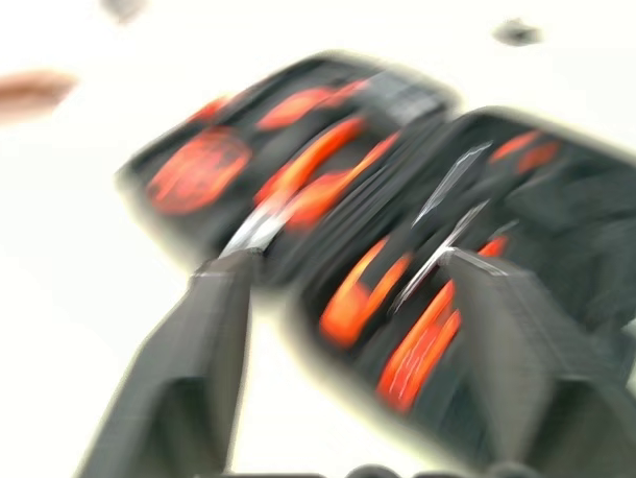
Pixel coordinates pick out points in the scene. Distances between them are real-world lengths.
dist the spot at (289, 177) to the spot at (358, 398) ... 13.7 centimetres
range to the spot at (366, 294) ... 20.4 centimetres
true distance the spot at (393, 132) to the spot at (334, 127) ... 4.3 centimetres
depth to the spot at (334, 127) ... 29.9 centimetres
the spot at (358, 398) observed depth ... 18.6 centimetres
